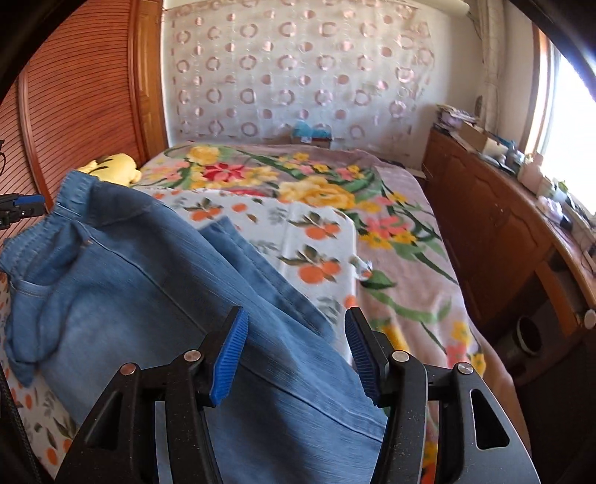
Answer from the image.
What's the straight distance from pixel (300, 65) over to pixel (366, 277), in metres?
approx 1.70 metres
Please estimate how far pixel (401, 333) lies from pixel (431, 273). (Unit: metres)
About 0.26 metres apart.
Quick check: how far is pixel (244, 95) from pixel (291, 112), in metres?
About 0.43 metres.
Please tell me the depth of pixel (401, 333) as seen from the camera. (Unit: metres)
Pixel (401, 333) sits about 0.47 metres away.
I'd like the distance from the camera to pixel (291, 112). (Unit: metres)
Maybe 1.64 metres.
